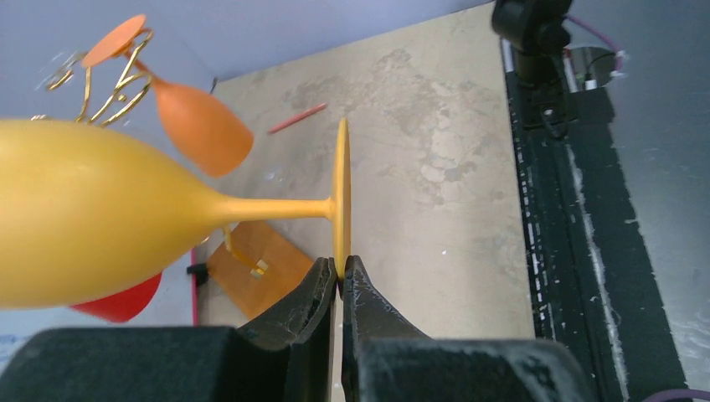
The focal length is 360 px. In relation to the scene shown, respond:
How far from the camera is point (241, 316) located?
538 millimetres

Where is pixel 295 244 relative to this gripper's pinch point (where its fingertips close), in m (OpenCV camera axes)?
(-0.094, 0.039, 0.421)

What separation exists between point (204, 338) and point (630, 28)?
0.698 m

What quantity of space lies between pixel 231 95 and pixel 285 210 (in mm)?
850

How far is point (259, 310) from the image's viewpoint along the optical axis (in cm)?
50.8

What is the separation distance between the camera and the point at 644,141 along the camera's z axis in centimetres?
43.4

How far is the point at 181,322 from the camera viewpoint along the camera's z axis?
0.522m

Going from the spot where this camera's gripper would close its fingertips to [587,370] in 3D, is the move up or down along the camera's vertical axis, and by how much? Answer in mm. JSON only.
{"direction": "down", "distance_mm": 136}

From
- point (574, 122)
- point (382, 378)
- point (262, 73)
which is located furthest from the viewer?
point (262, 73)

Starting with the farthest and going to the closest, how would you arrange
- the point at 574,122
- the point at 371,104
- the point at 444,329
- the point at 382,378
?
the point at 371,104
the point at 574,122
the point at 444,329
the point at 382,378

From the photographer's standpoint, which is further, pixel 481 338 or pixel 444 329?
pixel 444 329

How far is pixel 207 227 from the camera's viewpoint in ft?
0.472

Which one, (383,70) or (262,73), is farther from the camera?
(262,73)

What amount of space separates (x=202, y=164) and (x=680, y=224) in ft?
1.750

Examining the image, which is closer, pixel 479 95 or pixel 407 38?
pixel 479 95

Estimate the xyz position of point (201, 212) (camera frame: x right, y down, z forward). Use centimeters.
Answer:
(-6.2, 0.3, 14.1)

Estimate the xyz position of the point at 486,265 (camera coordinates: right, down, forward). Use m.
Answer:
(0.155, 0.074, 0.440)

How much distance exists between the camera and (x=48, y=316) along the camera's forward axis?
1.465 ft

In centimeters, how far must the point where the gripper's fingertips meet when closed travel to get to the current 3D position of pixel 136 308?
32.6

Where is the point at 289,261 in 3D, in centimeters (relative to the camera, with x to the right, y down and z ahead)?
(-10.5, 8.4, 53.3)

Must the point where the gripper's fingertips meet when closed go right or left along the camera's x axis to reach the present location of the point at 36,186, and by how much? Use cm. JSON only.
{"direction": "left", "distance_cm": 9.7}

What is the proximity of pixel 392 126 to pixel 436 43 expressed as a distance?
0.211m

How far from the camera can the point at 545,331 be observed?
1.239 ft

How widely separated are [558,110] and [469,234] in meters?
0.216

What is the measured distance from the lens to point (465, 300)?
0.429 meters

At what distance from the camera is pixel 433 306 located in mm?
439

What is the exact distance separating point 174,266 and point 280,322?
1.875ft
